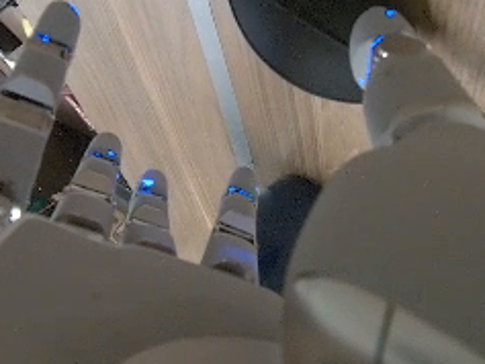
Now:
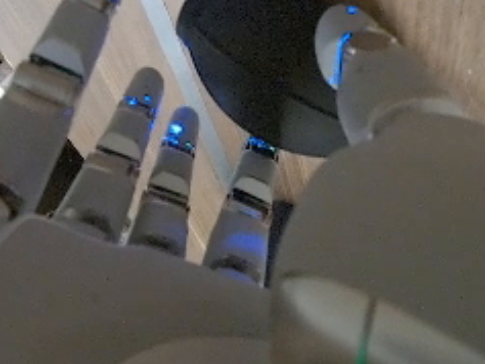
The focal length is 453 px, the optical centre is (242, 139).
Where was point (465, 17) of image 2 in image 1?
out of view
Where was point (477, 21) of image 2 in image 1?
out of view
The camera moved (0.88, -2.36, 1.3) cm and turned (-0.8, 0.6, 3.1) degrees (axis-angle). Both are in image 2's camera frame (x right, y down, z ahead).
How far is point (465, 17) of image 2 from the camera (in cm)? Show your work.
Match in image 1: out of view, so can't triangulate
Depth: about 14.4 cm
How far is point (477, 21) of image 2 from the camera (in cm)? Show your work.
Match in image 1: out of view, so can't triangulate
Depth: about 14.3 cm
